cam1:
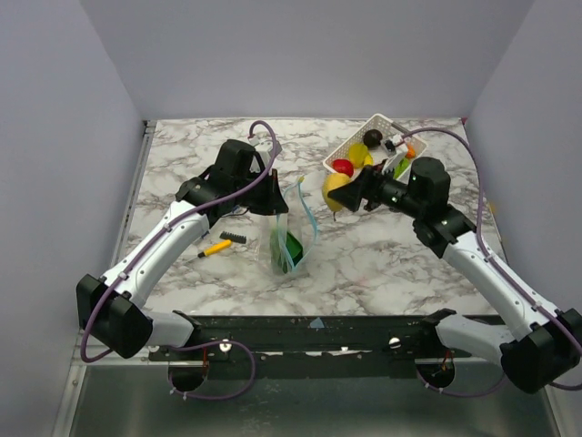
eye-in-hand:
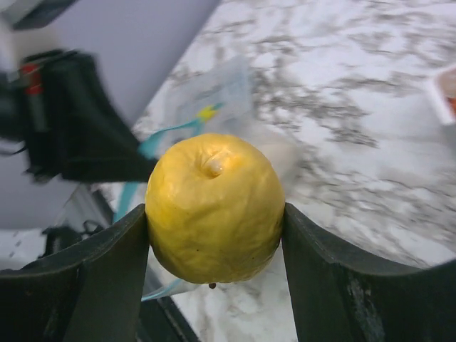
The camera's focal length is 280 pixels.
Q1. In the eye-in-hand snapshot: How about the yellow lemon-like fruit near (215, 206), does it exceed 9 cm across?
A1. no

